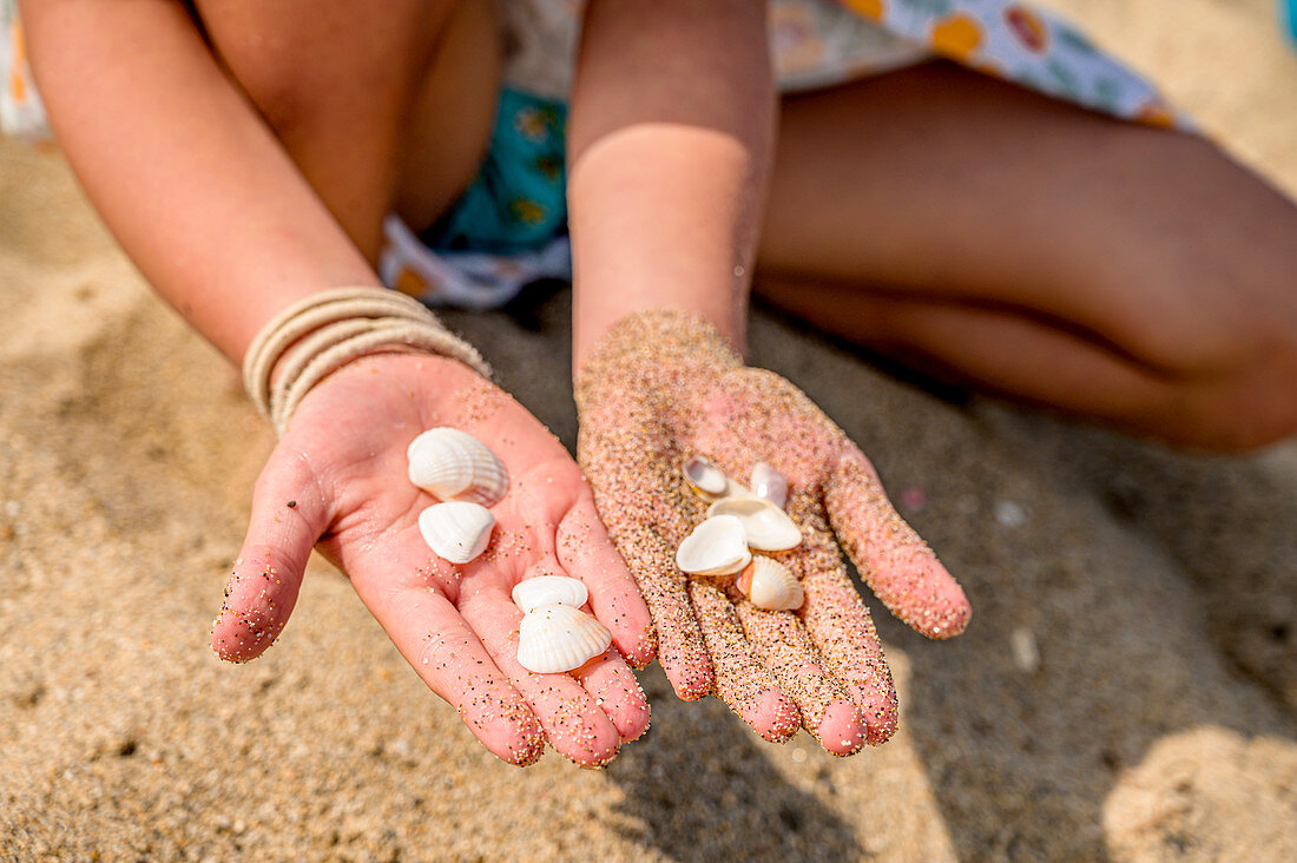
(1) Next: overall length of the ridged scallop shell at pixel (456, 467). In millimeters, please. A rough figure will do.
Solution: 28 millimetres
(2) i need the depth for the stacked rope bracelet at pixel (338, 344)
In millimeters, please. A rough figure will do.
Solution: 305 millimetres
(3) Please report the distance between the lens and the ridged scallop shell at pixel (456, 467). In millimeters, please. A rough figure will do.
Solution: 285 millimetres
